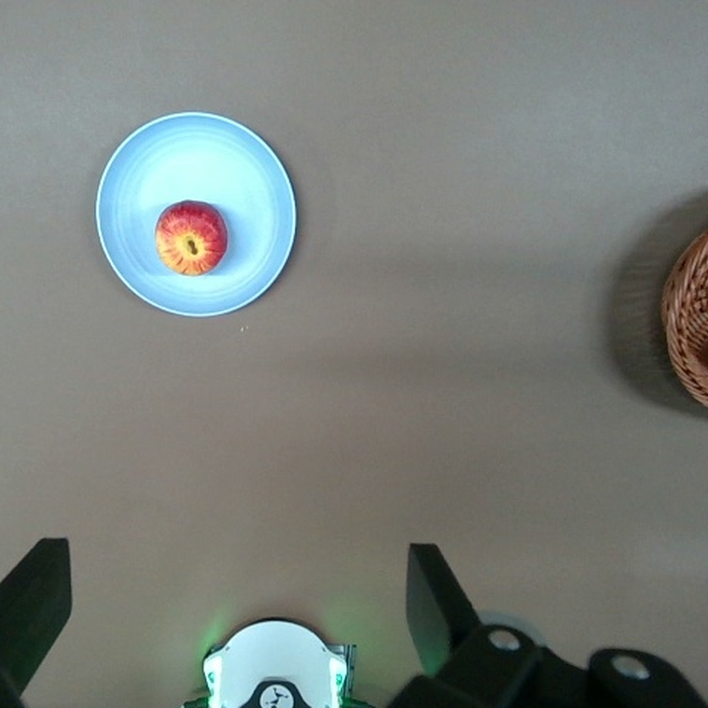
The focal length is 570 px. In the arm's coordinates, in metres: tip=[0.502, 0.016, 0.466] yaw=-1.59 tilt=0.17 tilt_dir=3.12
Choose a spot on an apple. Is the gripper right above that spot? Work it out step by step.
Apple: pixel (191, 227)
Spot straight below the gripper: (265, 306)
Gap right in the image ≈ -0.067 m
Gap up in the image ≈ 0.087 m
Image right, in the arm's axes = (cos(yaw), sin(yaw)) = (cos(-1.59), sin(-1.59)) = (-0.019, -1.000)
Image up, in the arm's axes = (-sin(yaw), cos(yaw)) = (1.000, -0.019)
Move = gap right × image right + gap up × image up = -0.067 × (-0.019, -1.000) + 0.087 × (1.000, -0.019) = (0.088, 0.065) m
Target = tip + move = (0.502, 0.016) + (0.088, 0.065) = (0.590, 0.081) m
Distance to move = √(0.088² + 0.065²) = 0.109 m
Lined up (within 0.02 m)? 0.109 ≥ 0.02, so no
